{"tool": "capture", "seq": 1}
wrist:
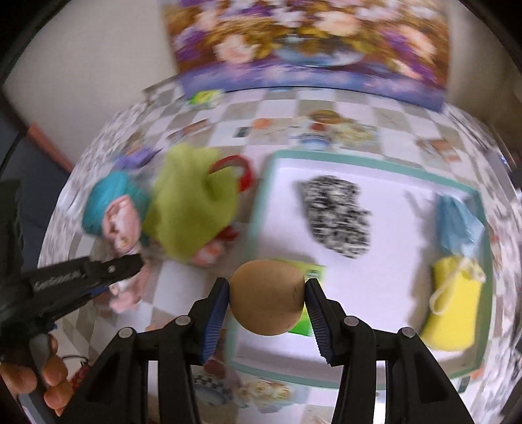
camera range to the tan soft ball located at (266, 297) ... 11.2 cm
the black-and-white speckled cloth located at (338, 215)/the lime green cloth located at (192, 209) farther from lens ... The lime green cloth
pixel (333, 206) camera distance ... 17.5 cm
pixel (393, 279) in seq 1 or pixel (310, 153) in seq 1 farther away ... Pixel (310, 153) in seq 1
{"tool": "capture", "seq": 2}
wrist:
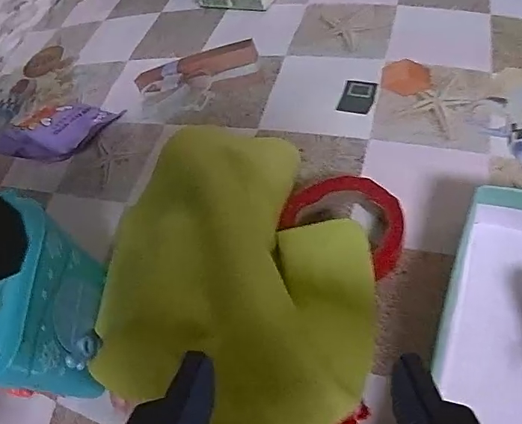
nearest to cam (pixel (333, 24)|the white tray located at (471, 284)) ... The white tray located at (471, 284)
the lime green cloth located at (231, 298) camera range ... 16.9 cm
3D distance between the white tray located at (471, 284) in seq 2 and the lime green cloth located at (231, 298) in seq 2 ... 10.8 cm
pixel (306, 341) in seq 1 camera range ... 16.9 cm
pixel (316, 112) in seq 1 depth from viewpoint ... 28.2 cm
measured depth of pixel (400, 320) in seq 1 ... 15.4 cm
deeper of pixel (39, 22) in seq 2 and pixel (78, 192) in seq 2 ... Pixel (39, 22) in seq 2
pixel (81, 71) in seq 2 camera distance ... 36.5 cm
